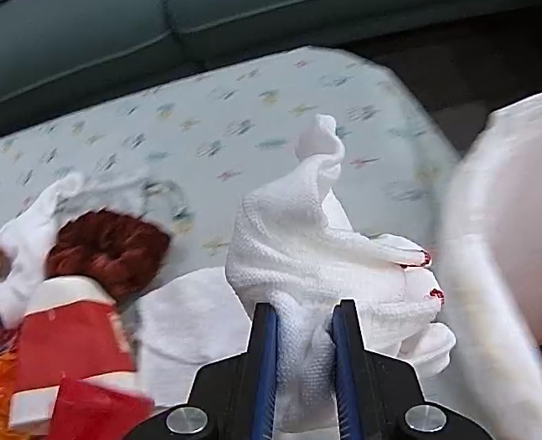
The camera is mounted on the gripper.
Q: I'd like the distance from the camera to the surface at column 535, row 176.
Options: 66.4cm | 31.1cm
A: 31.1cm
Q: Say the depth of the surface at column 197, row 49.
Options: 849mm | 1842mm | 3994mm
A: 849mm
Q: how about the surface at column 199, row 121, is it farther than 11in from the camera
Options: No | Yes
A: Yes
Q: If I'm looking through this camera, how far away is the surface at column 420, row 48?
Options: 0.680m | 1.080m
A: 1.080m
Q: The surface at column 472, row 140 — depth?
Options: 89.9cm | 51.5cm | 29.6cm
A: 89.9cm
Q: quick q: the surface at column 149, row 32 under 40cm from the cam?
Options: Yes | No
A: No
